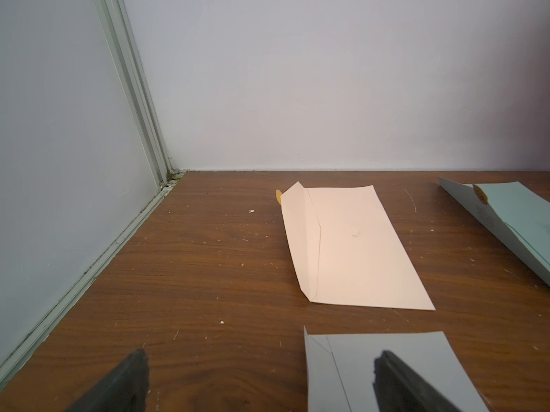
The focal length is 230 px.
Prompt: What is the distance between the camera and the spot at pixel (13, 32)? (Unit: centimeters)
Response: About 23.9 centimeters.

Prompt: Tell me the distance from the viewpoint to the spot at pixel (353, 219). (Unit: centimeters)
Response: About 32.8 centimeters.

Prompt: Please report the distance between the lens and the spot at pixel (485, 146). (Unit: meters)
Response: About 0.432 meters.

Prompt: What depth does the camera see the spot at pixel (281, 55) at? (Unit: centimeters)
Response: About 39.4 centimeters.

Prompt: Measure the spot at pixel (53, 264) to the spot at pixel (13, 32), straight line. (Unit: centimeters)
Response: About 24.2 centimeters.

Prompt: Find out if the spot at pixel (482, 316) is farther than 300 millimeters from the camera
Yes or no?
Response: No.

